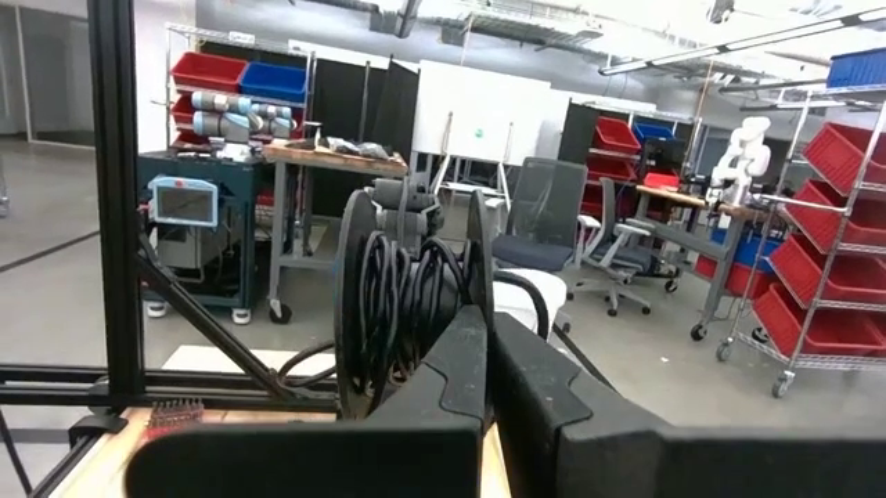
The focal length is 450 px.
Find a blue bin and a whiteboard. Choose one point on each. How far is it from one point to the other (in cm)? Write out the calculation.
Blue bin: pixel (274, 82), depth: about 346.5 cm
Whiteboard: pixel (490, 98), depth: about 476.7 cm
Difference in the image plane: about 183.8 cm
Depth difference = 476.7 - 346.5 = 130.2 cm
Straight-line distance = sqrt(difference in the image plane^2 + depth difference^2) = sqrt(183.8^2 + 130.2^2) = 225.2 cm
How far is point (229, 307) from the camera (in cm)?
251.8
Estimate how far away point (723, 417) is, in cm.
224.9
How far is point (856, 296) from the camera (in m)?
2.46
